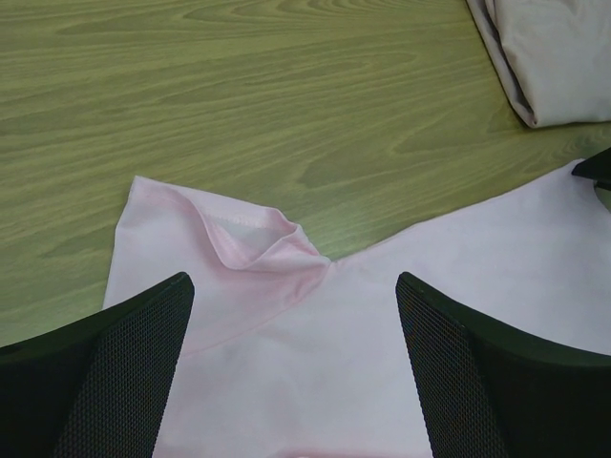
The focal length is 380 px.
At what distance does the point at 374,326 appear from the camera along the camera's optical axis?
11.95 inches

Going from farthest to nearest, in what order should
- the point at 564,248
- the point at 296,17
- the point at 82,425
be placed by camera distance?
the point at 564,248 > the point at 296,17 > the point at 82,425

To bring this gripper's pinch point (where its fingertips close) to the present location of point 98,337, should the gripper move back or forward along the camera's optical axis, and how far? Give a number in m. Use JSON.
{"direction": "back", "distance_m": 0.066}

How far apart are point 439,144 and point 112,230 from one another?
1.025 ft

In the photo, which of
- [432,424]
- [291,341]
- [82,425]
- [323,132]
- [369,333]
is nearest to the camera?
[82,425]

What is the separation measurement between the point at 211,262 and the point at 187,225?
0.03 m

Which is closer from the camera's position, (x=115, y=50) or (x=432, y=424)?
(x=432, y=424)

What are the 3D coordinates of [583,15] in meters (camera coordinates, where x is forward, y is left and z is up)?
(0.486, -0.362, 0.286)

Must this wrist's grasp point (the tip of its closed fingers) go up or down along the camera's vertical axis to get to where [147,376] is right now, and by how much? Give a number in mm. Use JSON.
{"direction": "down", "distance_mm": 23}

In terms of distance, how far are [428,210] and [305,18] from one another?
0.22 metres

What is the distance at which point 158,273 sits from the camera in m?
0.26

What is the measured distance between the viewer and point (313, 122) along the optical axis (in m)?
0.34

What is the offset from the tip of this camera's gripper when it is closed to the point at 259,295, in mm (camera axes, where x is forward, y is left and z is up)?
(130, 30, -27)

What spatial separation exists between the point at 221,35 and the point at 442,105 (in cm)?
23.5

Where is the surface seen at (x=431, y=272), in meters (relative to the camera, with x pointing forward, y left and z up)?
(0.336, -0.111, -0.035)

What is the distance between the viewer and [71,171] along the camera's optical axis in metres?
0.26

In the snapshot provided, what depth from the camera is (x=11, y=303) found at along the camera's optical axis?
0.23m

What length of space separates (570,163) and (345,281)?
0.35 metres

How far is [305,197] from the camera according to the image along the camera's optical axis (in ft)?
1.03

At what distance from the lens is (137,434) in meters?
0.10

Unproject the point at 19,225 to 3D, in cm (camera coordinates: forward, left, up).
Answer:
(23.8, 18.6, 0.5)

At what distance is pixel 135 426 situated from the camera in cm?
10.0

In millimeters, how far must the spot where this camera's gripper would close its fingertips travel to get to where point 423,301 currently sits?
54

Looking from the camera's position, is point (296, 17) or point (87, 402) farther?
point (296, 17)

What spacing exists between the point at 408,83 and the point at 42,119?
1.079ft

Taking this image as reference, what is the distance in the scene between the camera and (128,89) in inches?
11.25

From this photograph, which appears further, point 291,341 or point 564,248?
point 564,248
